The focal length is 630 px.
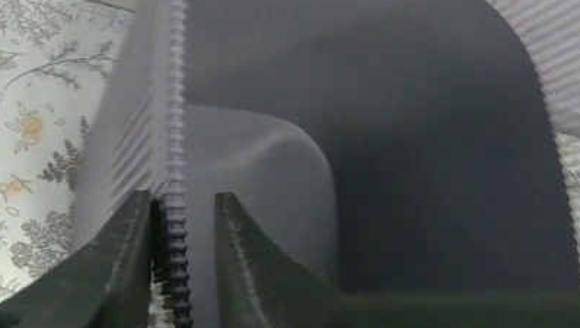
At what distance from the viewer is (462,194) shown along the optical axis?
1.032 ft

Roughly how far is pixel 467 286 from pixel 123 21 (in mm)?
306

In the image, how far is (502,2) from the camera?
300 millimetres

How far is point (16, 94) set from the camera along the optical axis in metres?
0.407

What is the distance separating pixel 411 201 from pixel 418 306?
0.986ft

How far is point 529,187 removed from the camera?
0.971ft

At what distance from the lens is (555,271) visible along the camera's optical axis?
0.912 ft

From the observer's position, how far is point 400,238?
0.332 metres

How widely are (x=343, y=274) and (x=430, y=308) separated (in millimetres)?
319

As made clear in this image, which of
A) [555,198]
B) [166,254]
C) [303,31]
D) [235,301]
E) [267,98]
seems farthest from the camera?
[267,98]

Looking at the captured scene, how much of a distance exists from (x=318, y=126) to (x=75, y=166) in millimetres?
173

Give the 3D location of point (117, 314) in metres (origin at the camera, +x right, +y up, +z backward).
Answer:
(-0.022, -0.019, -0.079)

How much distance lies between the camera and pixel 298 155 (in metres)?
0.355

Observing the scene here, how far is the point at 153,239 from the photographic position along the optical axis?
0.410ft

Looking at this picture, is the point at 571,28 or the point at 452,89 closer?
the point at 571,28

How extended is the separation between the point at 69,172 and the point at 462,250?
0.832 ft

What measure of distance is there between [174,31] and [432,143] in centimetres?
21.4

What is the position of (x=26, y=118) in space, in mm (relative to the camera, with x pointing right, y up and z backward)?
(-180, 30, -406)

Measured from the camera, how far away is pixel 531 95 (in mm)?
305

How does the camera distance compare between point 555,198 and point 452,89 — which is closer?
point 555,198

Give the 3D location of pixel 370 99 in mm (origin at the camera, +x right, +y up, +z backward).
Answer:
(41, 35, -341)

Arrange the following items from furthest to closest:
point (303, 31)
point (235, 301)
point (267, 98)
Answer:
point (267, 98) > point (303, 31) > point (235, 301)

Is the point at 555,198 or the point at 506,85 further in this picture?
the point at 506,85
